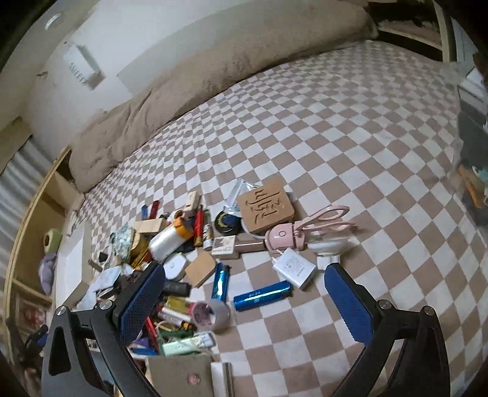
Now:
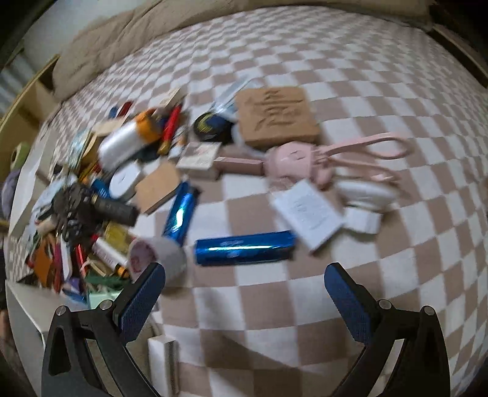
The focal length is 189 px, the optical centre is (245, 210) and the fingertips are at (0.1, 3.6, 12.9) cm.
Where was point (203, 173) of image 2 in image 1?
[229, 256]
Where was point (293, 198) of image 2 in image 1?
[284, 260]
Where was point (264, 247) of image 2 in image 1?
[274, 292]
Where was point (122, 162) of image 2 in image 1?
[169, 254]
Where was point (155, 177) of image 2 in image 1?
[197, 262]
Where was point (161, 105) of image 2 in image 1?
[187, 209]
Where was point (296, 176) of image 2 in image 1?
[284, 246]
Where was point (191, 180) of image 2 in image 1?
[222, 261]
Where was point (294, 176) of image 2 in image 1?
[283, 246]
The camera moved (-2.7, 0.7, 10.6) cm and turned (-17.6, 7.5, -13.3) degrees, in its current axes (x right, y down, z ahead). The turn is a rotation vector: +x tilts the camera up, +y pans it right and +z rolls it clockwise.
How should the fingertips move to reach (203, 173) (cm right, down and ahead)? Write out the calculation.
In image 1: (229, 256)
Lens distortion: too large to triangulate
Depth by eye ≈ 17.6 cm
Right of the camera ≈ -4.1 cm
Down from the camera ≈ -3.5 cm
From the fingertips = (right, down, depth) − fingertips = (-4.1, -3.5, 17.6) − (0.1, 3.6, 12.9) = (-4.2, -7.1, 4.7) cm
Between the fingers? no
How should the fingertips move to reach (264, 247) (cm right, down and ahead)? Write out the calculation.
In image 1: (274, 292)
Lens distortion: small
Without the rotation = (274, 292) rotated by (17.6, -7.5, 13.3) degrees = (236, 231)
Shift in x = 236 − 264 = -28 px
Pixels from centre = 236 − 245 = -9 px
Depth = (focal length × move right − pixels from centre × move ahead) / shift = (189 × (-2.7) − (-9) × 10.6) / (-28) = (-510.3 − (-95.4)) / (-28) = -414.9 / (-28) = 14.8 cm
Right of the camera = (x − centre x) × depth / focal length = (264 − 245) × 14.8 / 189 = 1.5 cm
Down from the camera = (y − centre y) × depth / focal length = (247 − 210) × 14.8 / 189 = 2.9 cm
From the fingertips = (right, down, depth) − fingertips = (1.5, 2.9, 14.8) − (0.1, 3.6, 12.9) = (1.4, -0.7, 1.9) cm
Between the fingers? no
